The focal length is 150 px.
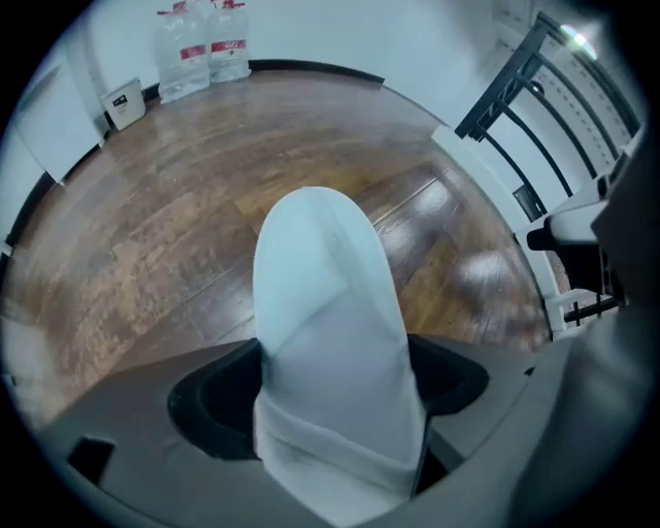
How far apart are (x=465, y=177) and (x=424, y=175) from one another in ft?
1.34

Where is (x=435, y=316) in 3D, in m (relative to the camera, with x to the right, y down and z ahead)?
(0.176, 0.091, 0.232)

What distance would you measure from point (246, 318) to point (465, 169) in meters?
1.08

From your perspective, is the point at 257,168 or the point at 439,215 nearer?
the point at 257,168

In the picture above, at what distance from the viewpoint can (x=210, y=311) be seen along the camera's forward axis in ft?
0.51

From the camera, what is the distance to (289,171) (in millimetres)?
264

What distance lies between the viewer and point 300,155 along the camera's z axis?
0.953ft

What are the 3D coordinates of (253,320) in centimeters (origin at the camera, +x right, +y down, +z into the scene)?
(-9.4, 6.7, 16.5)

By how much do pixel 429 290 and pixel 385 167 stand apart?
0.32 m

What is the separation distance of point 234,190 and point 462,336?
0.49 meters

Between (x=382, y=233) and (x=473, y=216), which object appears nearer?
(x=382, y=233)

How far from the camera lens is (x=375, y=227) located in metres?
0.27

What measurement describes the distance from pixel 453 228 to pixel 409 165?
0.23 m

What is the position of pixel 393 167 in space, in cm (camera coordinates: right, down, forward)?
(16.2, -25.8, 36.5)

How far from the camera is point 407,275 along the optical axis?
0.25m

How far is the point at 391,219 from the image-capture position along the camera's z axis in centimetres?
28.4

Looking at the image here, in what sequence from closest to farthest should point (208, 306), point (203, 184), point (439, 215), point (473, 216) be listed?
point (208, 306) → point (203, 184) → point (439, 215) → point (473, 216)

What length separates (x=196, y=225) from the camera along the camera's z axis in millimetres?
185

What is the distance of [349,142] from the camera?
0.36 metres

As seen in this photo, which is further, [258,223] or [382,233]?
[382,233]

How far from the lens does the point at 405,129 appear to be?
554 mm

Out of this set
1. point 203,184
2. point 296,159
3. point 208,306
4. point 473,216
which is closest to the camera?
point 208,306

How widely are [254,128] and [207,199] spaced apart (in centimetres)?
25.7
